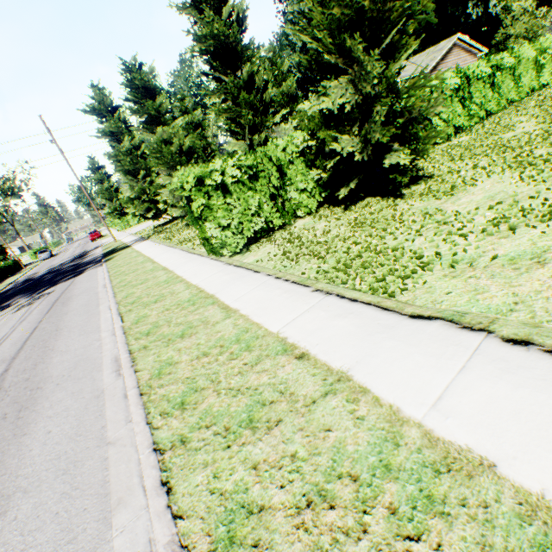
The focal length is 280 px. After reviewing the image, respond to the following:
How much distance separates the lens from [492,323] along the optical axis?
2861 mm

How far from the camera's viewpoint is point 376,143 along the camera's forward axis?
27.6 feet

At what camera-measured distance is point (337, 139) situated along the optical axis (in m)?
7.51

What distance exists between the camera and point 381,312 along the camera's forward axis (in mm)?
3654

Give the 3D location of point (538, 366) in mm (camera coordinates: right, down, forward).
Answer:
(2195, 760, 2307)

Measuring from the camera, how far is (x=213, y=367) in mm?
3836

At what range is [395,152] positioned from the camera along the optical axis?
745 centimetres

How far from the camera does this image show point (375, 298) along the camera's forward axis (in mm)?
3961

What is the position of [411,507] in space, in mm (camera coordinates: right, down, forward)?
(880, 1499, 1787)

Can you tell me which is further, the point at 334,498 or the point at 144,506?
the point at 144,506

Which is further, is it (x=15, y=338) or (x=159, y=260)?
(x=159, y=260)

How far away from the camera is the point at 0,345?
902cm

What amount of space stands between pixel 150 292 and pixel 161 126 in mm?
12374

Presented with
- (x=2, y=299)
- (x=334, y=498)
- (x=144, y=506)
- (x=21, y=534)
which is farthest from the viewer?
(x=2, y=299)

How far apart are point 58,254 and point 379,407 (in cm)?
6058

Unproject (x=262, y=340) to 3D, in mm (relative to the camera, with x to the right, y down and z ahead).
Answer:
(-195, 935, 4016)

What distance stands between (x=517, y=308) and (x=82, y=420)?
5.82 metres

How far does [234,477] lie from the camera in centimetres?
236

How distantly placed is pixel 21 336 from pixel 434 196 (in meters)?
13.3

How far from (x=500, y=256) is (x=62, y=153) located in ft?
106

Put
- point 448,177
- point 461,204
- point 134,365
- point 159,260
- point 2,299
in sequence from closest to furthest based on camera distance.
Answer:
point 134,365, point 461,204, point 448,177, point 159,260, point 2,299

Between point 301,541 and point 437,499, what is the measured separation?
3.05 feet

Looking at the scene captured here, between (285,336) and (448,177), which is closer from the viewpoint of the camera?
(285,336)
